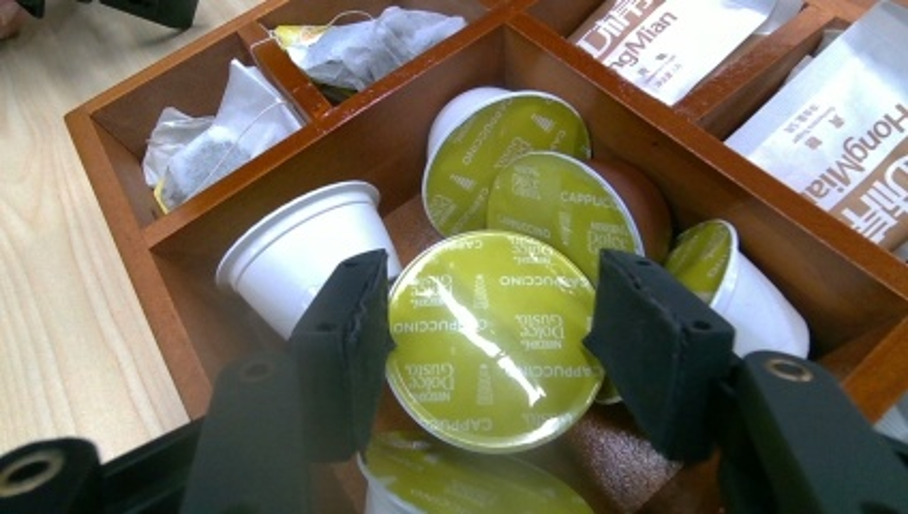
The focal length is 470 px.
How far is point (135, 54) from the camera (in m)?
0.243
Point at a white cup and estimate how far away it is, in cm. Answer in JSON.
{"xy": [279, 262], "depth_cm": 11.9}
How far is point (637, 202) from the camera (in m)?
0.116
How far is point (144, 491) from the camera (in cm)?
5.8
